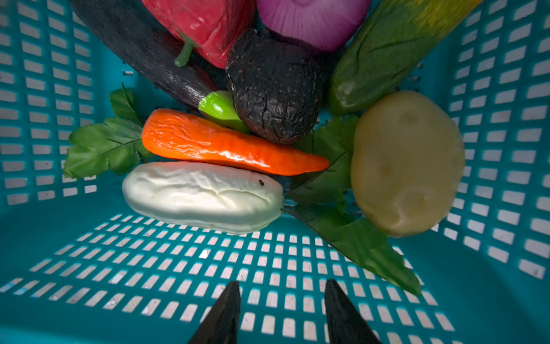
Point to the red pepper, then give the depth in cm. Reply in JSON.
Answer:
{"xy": [205, 24], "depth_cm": 11.3}

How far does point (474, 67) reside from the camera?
13.8 centimetres

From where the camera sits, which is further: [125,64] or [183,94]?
[125,64]

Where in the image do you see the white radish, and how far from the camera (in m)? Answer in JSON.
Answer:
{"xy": [202, 196], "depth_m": 0.134}

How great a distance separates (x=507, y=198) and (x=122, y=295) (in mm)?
243

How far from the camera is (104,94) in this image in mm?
174

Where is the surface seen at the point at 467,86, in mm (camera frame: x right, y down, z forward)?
(138, -65, 143)

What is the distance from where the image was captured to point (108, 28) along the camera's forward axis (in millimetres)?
132

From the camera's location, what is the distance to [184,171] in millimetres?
140

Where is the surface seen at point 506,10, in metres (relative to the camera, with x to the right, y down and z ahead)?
(0.140, -0.099, 0.121)

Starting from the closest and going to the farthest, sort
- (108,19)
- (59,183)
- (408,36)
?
(408,36) < (108,19) < (59,183)

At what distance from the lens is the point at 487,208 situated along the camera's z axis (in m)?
0.126

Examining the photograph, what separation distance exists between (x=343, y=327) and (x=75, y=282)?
0.164 m

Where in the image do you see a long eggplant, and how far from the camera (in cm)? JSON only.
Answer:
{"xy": [142, 44], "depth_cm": 13.3}

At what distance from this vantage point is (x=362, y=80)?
118 mm

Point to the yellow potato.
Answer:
(407, 164)

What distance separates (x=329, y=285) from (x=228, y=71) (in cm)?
12.5

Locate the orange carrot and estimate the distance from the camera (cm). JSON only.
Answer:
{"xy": [231, 145], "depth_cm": 13.9}

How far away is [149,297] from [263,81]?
0.470 feet

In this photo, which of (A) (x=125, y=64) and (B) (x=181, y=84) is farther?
(A) (x=125, y=64)

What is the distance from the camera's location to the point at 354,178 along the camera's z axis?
140 millimetres

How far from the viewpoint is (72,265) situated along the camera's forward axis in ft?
0.435
